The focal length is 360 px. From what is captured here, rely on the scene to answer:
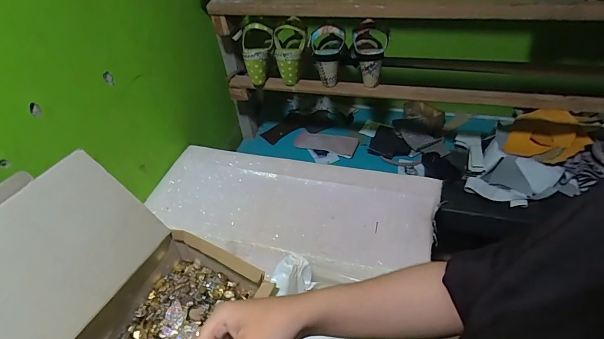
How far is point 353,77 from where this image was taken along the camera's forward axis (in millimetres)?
953

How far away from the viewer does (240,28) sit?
32.05 inches

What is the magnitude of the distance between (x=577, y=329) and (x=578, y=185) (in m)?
0.79

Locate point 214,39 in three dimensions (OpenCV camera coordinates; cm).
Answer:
(-21.8, -32.2, 88.5)

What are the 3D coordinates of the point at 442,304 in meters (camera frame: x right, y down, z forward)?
(0.146, 0.142, 0.373)

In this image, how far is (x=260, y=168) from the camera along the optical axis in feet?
2.70

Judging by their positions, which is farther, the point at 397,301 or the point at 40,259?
the point at 40,259

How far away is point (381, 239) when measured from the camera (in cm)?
68.7

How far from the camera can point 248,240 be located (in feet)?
2.33

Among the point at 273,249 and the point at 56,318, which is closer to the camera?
the point at 56,318

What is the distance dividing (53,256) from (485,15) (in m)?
0.79

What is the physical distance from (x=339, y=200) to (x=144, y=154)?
0.42 m

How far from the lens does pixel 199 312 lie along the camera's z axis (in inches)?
22.30

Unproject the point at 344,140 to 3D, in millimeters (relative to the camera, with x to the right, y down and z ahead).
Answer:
(130, -89, 1084)

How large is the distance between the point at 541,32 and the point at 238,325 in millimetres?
926

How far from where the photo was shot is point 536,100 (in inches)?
28.96

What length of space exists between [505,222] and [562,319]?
0.68m

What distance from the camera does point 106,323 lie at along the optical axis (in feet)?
1.75

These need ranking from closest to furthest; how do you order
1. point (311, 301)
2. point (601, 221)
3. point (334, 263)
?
point (601, 221) → point (311, 301) → point (334, 263)

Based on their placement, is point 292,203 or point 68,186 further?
point 292,203

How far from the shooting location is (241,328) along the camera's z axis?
316mm

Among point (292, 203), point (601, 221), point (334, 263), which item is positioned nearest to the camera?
point (601, 221)

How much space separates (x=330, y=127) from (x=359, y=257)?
0.55 metres
